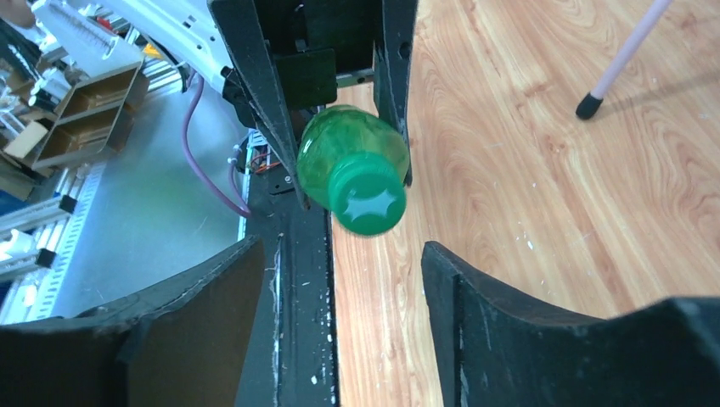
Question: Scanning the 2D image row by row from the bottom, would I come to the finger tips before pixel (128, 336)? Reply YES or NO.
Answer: NO

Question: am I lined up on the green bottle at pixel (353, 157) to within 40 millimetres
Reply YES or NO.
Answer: YES

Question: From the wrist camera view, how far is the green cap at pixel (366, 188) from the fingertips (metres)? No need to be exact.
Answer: 0.03

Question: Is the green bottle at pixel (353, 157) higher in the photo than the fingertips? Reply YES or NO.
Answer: YES

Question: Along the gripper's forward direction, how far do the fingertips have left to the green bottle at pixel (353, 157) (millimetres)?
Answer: 24

